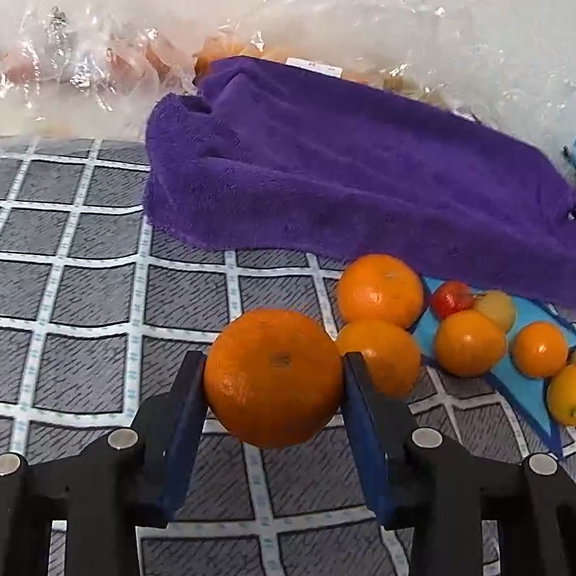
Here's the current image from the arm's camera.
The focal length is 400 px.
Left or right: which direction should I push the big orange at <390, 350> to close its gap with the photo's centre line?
Left.
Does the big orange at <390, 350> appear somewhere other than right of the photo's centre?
No.
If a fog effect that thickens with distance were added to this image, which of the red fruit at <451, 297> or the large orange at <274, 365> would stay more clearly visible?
The large orange.
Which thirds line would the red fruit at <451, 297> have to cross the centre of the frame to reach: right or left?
Left.
